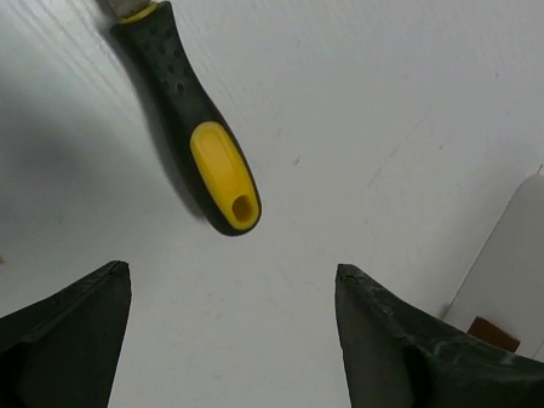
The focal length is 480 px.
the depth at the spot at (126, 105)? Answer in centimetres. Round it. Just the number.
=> 20
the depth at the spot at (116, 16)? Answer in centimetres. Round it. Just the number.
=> 17
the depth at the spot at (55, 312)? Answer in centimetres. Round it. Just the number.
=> 10
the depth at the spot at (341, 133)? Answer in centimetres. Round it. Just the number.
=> 27
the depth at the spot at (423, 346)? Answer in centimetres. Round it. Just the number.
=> 8
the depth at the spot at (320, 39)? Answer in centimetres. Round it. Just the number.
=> 24
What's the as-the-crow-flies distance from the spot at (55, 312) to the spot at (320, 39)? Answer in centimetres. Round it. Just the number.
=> 19
